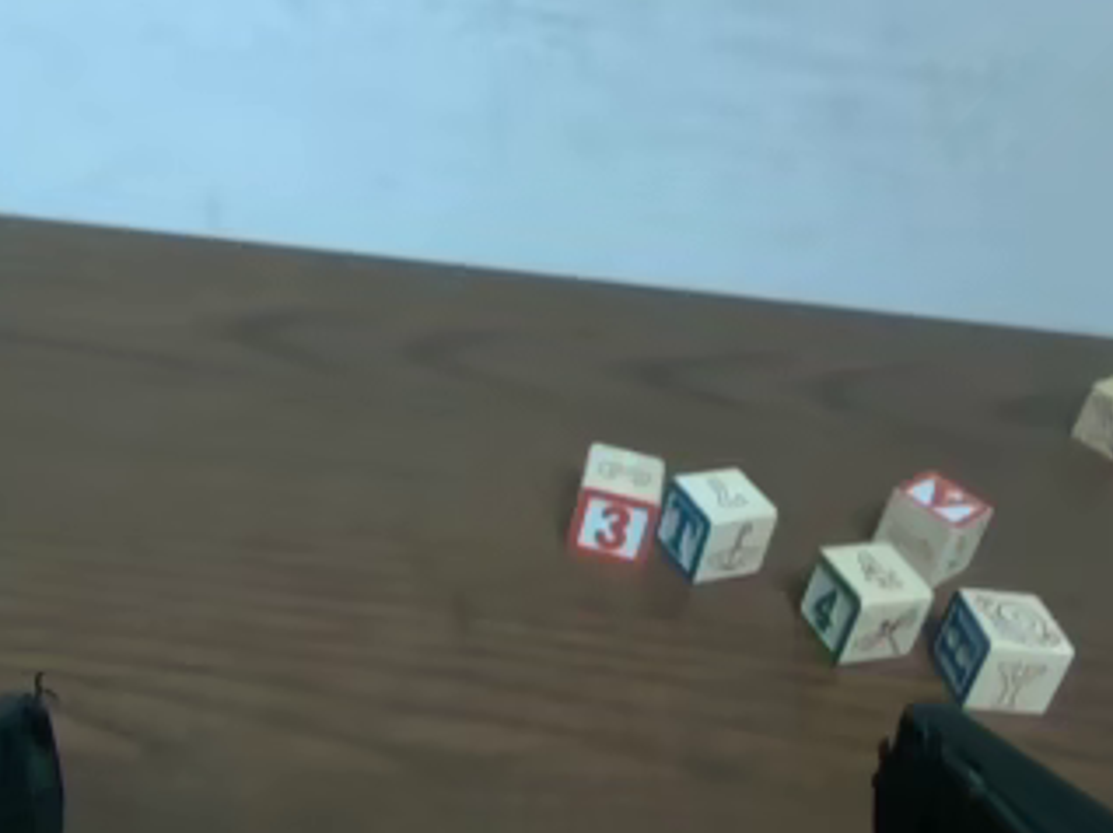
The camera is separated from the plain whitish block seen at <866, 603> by 0.376 m.
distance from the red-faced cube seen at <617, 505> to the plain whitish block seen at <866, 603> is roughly 0.090 m
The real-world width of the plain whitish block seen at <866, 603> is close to 0.043 m.
